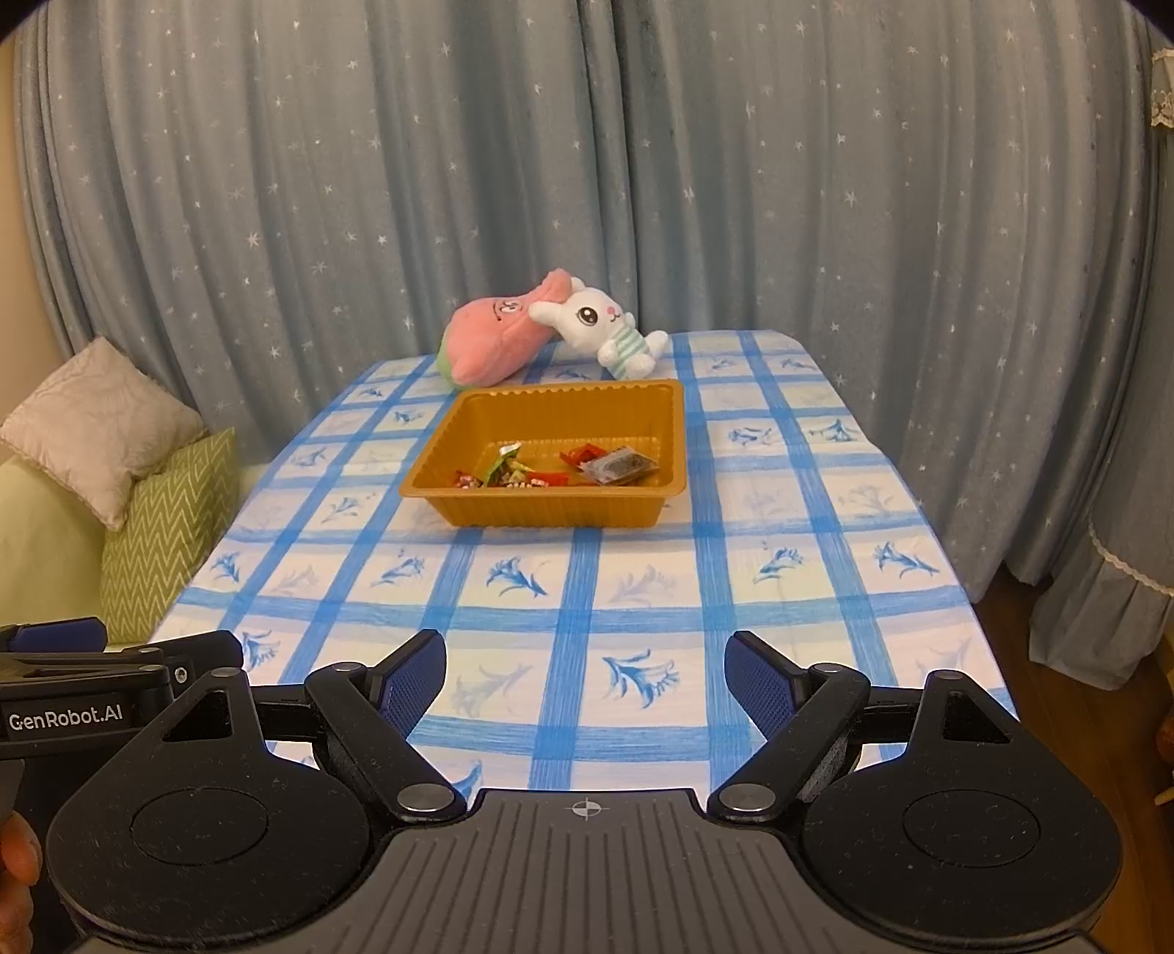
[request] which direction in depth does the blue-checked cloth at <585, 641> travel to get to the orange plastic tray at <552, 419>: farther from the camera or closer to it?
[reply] farther
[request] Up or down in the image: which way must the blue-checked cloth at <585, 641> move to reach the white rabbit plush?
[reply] up
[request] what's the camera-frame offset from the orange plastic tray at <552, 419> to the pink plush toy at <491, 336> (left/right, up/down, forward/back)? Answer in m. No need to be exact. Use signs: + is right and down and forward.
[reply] -0.10, -0.14, +0.11
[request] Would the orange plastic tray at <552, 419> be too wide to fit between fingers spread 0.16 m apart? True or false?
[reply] True.
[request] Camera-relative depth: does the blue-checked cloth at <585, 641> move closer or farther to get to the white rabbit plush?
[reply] farther
